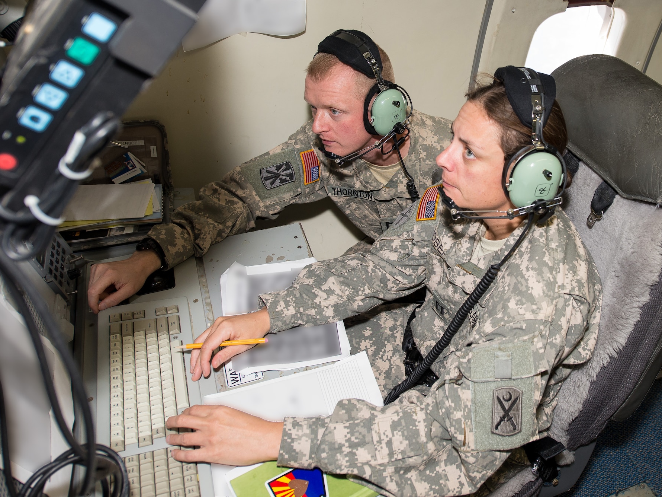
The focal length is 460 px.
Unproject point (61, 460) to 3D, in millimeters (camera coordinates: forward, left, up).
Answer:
(623, 369, -290)

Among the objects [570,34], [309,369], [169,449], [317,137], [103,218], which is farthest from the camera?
[570,34]

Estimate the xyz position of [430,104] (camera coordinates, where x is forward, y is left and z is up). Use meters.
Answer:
(2.00, -0.43, 0.63)

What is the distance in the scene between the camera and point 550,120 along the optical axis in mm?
922

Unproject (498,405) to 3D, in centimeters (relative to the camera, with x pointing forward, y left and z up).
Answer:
(85, -31, -29)

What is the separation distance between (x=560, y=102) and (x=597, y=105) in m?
0.11

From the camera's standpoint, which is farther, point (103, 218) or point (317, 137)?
point (317, 137)

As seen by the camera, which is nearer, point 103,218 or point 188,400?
point 188,400

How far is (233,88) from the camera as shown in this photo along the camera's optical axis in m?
1.63

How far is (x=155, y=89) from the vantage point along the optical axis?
1.52 m

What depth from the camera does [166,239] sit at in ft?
3.96

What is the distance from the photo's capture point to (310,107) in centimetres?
176

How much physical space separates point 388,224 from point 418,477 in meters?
0.97

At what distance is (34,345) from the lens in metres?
0.52

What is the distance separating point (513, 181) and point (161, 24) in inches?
26.2

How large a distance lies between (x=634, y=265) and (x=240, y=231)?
104 cm

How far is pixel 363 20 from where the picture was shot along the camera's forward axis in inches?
64.8

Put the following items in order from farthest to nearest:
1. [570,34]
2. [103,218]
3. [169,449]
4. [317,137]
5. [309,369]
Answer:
1. [570,34]
2. [317,137]
3. [103,218]
4. [309,369]
5. [169,449]

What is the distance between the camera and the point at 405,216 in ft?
4.24

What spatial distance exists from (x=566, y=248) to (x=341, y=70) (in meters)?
0.78

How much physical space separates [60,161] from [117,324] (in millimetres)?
669

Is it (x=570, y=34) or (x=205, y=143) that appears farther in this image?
(x=570, y=34)

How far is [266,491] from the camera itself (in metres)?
0.81
